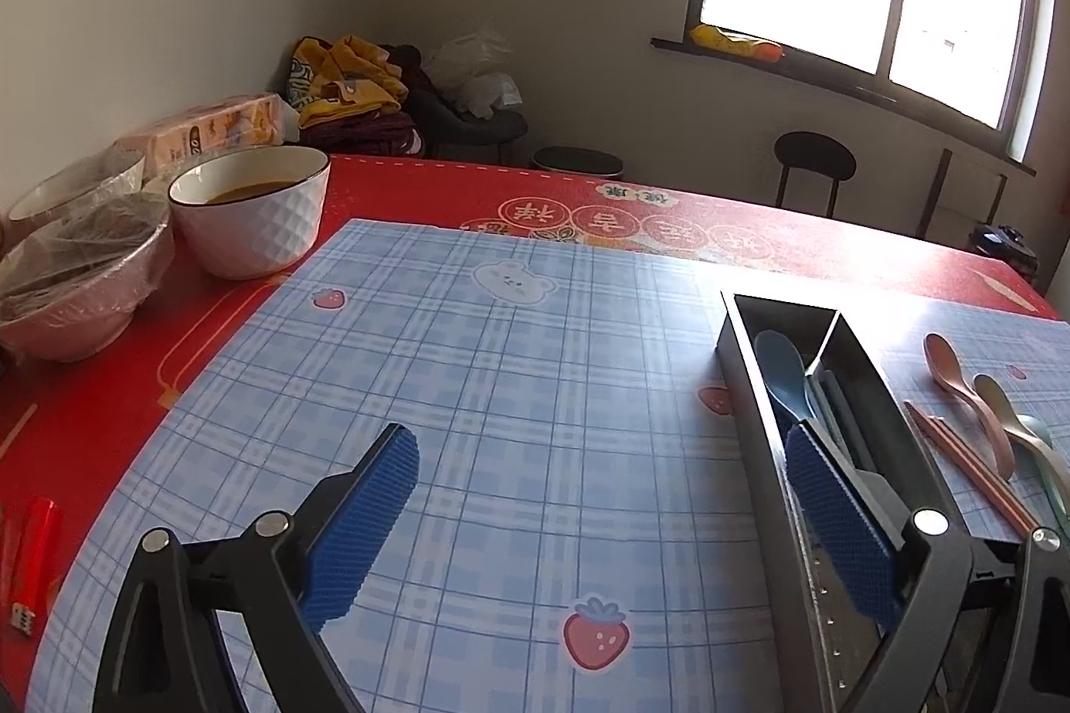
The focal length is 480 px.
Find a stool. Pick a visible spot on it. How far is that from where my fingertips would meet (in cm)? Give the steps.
Where the fingertips would meet: pixel (597, 414), depth: about 13.1 cm
Stool: pixel (553, 158), depth: about 116.0 cm
Ahead = object depth - fingertip depth = 116.0 - 13.1 = 102.9 cm
Right of the fingertips: about -11.3 cm
Down from the fingertips: about -36.5 cm
Distance = sqrt(ahead^2 + right^2 + down^2) = sqrt(102.9^2 + (-11.3)^2 + (-36.5)^2) = 109.8 cm
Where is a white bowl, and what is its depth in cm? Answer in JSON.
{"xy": [248, 239], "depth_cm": 27.2}
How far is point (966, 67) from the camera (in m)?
1.223
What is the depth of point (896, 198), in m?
1.328
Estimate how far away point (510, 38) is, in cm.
112.0
